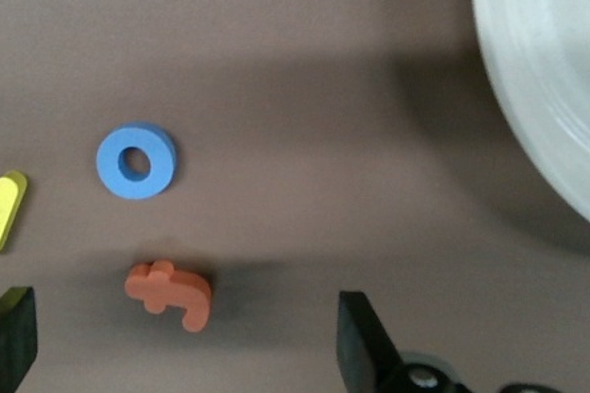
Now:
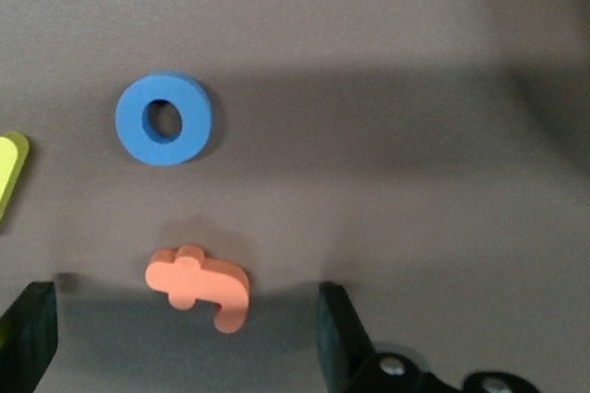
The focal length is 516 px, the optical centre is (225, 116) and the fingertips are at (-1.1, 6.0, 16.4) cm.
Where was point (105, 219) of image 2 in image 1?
[91, 240]
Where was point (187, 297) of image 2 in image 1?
[159, 304]
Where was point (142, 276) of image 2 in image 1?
[122, 285]
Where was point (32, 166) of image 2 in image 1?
[30, 198]
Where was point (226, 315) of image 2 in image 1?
[191, 317]
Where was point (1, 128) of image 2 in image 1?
[4, 167]
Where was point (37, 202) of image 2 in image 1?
[35, 227]
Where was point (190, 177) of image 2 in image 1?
[159, 205]
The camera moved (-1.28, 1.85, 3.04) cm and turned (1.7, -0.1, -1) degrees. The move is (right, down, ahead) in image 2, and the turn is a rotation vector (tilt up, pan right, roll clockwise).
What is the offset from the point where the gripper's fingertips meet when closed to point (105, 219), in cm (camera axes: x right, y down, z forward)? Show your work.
Match in image 1: (91, 240)
Lens distortion: small
Without the rotation = (91, 240) rotated by (-1.7, 0.1, 1) degrees = (89, 254)
Shift in y = 254 - 219 = 35 px
Pixels from centre = 254 - 116 = 138 px
Depth = (focal length * move down - pixels from centre * move ahead) / shift = (516 * 1.85 - 138 * 3.04) / 35 = (954.6 - 419.52) / 35 = 535.08 / 35 = 15.3 cm
Right of the camera = (x - centre x) * depth / focal length = (105 - 225) * 15.3 / 516 = -3.6 cm
Down from the camera = (y - centre y) * depth / focal length = (219 - 116) * 15.3 / 516 = 3.1 cm
From the fingertips = (right, down, depth) - fingertips = (-3.6, 3.1, 15.3) - (-1.1, 6.0, 16.4) = (-2.5, -2.9, -1.1) cm
If I closed now, would that point be between the fingertips? no
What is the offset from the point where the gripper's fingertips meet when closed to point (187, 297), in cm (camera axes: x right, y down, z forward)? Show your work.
Match in image 1: (159, 304)
Lens distortion: small
Without the rotation = (159, 304) rotated by (-1.7, 0.1, 1) degrees = (156, 320)
Shift in x = 156 - 187 = -31 px
Pixels from centre = 156 - 225 = -69 px
Depth = (focal length * move right - pixels from centre * move ahead) / shift = (516 * (-1.28) - (-69) * 3.04) / (-31) = (-660.48 - (-209.76)) / (-31) = -450.72 / (-31) = 14.5 cm
Right of the camera = (x - centre x) * depth / focal length = (187 - 225) * 14.5 / 516 = -1.1 cm
Down from the camera = (y - centre y) * depth / focal length = (297 - 116) * 14.5 / 516 = 5.1 cm
From the fingertips = (right, down, depth) - fingertips = (-1.1, 5.1, 14.5) - (-1.1, 6.0, 16.4) = (0.0, -0.9, -1.9) cm
If I closed now, would that point be between the fingertips? maybe
